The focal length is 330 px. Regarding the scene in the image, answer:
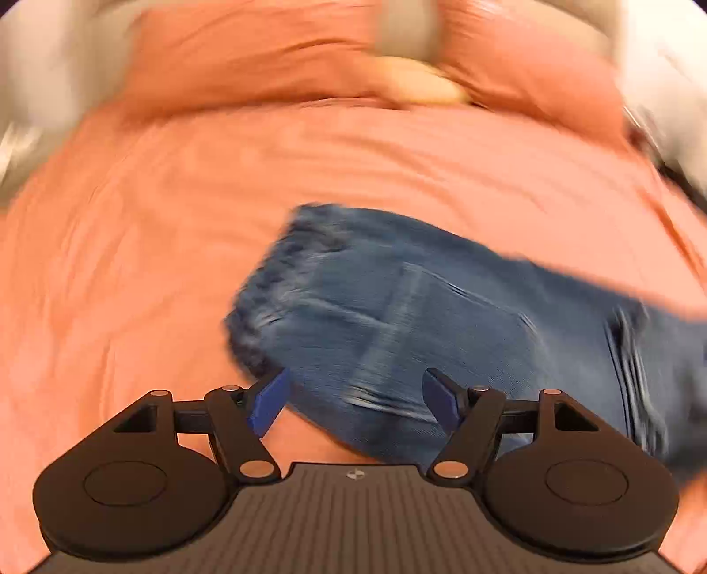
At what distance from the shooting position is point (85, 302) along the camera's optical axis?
248 millimetres

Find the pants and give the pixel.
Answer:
(420, 326)

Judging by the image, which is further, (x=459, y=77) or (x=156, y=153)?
(x=459, y=77)

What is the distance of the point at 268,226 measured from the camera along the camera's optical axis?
0.332 metres

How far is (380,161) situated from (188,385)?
373mm

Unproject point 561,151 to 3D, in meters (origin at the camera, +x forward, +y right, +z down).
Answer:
(0.587, 0.462, -0.322)

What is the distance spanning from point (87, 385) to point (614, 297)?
527 mm

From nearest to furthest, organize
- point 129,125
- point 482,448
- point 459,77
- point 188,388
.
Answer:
point 482,448, point 188,388, point 129,125, point 459,77

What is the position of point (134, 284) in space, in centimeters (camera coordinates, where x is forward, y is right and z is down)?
(26.8, -21.0, -1.1)

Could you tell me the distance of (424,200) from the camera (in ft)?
1.295

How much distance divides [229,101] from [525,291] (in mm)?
670

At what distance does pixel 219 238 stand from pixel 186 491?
0.301 metres

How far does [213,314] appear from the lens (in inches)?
10.06

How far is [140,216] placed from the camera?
0.331 m

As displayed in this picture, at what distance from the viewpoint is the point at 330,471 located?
62 mm

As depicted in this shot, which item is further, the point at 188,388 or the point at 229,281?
the point at 229,281

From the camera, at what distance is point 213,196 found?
36.1 centimetres

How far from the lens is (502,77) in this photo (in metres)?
0.663
